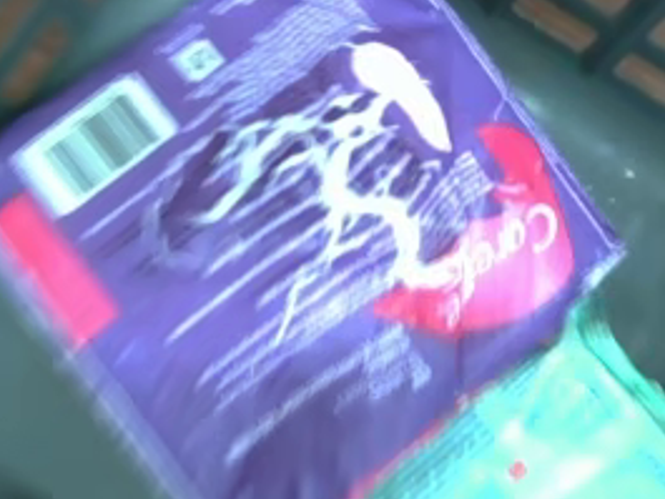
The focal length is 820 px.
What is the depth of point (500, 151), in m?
0.191
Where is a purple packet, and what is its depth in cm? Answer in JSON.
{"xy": [282, 219], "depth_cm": 18.5}
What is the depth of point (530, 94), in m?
0.255
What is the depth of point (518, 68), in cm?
25.3
